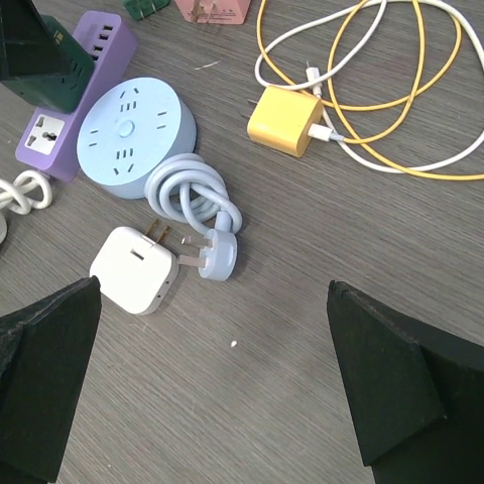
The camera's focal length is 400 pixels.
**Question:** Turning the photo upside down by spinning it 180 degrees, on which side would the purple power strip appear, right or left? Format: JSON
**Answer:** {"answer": "right"}

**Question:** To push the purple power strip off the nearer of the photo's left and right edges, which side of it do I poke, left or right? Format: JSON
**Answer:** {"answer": "right"}

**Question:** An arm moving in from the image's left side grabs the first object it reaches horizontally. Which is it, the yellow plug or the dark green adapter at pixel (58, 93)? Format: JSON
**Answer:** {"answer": "the dark green adapter"}

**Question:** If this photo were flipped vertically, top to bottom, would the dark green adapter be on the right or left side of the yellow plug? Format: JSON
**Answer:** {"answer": "left"}

